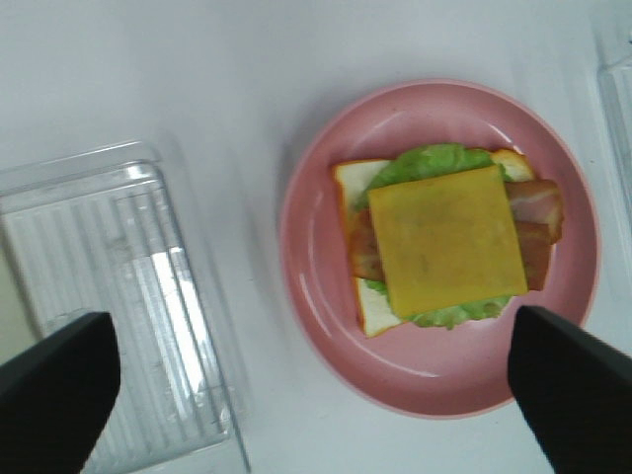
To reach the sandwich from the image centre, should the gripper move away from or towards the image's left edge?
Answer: Away from
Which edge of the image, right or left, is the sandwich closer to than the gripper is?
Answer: Right
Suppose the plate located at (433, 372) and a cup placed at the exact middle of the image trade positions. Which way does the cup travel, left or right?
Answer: Right
